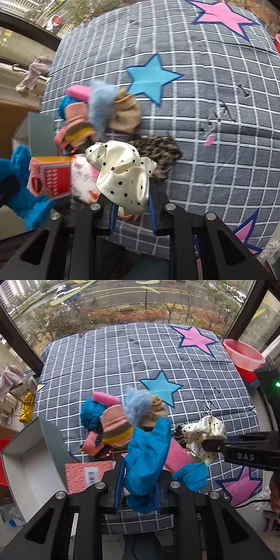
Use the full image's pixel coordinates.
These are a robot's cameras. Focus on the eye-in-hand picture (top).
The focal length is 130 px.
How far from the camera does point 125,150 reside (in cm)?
9.6

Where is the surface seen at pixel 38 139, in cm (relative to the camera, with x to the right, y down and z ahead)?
(-28.3, -0.6, 29.5)

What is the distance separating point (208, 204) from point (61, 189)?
292 mm

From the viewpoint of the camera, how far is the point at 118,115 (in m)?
0.240

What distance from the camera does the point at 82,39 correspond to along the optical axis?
35.8 cm

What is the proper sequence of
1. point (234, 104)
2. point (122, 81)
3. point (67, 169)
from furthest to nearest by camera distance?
point (122, 81)
point (67, 169)
point (234, 104)

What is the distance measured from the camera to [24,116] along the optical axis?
756 millimetres

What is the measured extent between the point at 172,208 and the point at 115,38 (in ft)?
1.408

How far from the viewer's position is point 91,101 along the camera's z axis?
0.227 meters

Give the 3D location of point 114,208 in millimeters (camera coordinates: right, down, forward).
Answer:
(-17, 46, 80)

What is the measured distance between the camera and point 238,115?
0.195 m

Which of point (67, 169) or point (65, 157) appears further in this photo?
point (65, 157)

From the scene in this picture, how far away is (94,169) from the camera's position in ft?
0.725

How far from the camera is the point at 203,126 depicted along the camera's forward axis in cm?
22.0

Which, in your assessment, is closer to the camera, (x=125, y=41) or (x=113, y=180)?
(x=113, y=180)

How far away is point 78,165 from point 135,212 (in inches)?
7.39

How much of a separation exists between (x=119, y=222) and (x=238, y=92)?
376 mm
